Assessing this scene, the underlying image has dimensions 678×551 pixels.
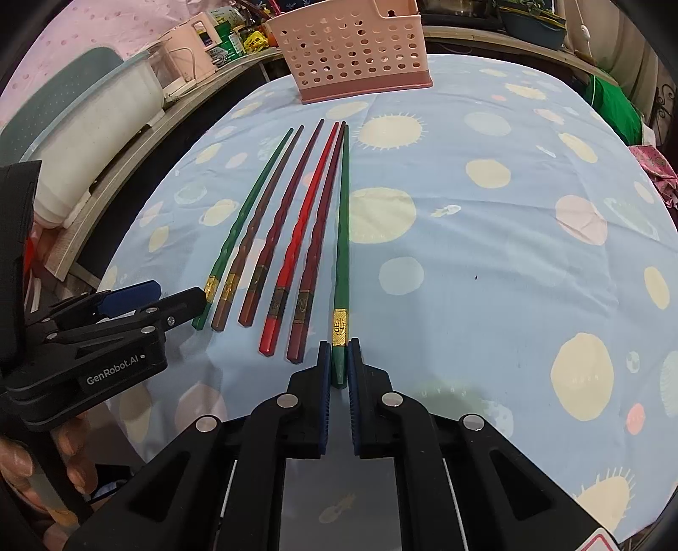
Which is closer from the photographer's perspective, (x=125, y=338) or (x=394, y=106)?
(x=125, y=338)

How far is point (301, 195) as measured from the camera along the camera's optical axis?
0.648ft

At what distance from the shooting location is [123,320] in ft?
0.30

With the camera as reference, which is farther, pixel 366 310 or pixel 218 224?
pixel 218 224

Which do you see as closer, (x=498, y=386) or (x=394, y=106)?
(x=498, y=386)

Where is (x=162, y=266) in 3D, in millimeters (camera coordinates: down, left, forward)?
(-17, 171, 210)

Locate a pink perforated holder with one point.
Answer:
[356,51]

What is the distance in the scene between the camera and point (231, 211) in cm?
21.6

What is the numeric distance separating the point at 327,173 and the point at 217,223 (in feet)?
0.35

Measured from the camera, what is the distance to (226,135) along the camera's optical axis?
0.33 meters

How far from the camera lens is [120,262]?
0.824ft

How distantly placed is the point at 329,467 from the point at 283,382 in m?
0.05

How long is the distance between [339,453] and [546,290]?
0.448 ft

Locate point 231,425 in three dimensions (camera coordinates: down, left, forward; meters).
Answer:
(0.042, 0.033, 0.065)

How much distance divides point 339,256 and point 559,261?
0.14 m

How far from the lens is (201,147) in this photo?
33.5cm

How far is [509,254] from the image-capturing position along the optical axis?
0.419 ft

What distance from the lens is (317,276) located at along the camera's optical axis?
0.509 feet
